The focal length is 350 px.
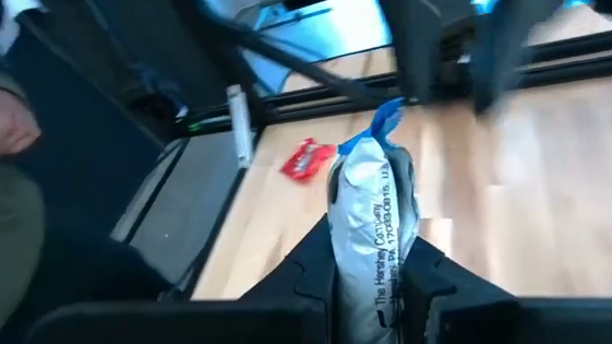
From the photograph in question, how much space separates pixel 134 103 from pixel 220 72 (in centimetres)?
26.1

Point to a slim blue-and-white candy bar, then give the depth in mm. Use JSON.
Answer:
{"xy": [371, 233], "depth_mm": 74}

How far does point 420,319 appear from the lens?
0.064 meters

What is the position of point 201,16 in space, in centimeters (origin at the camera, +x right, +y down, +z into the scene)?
(-16.3, -24.2, 55.6)

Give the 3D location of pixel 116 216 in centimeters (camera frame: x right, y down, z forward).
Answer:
(-117.6, 27.7, 225.8)

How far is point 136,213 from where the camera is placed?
2.248 metres

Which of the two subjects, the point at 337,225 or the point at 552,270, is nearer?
the point at 337,225

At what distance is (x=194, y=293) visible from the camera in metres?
0.535

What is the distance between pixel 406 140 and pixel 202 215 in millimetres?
376

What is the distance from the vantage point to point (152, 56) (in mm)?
716

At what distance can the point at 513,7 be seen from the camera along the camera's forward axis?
0.332 ft

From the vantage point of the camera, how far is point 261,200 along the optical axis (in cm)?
59.8

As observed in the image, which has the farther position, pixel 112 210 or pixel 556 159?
pixel 112 210

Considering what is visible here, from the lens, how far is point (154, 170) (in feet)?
8.155

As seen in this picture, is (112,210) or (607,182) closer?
(607,182)

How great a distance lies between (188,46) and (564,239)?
2.100 feet

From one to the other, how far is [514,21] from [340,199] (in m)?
0.078

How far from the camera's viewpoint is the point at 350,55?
30.05 inches
